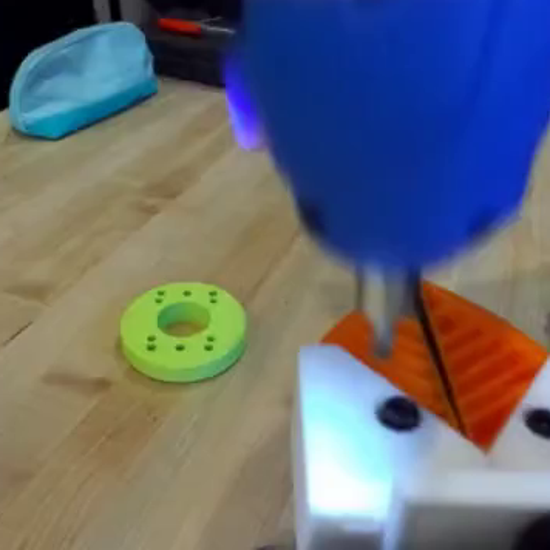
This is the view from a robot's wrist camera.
[request] What would you say the width of the green disc at pixel [176, 357] is (m)?
[reply] 0.085 m
[request] Which of the blue pouch at pixel [84, 76] and the green disc at pixel [176, 357] is at the greater distance from the camera?
[reply] The blue pouch
[request] how far between the blue pouch at pixel [84, 76] and the green disc at pixel [176, 357]
Report lengths in m.
[reply] 0.467 m
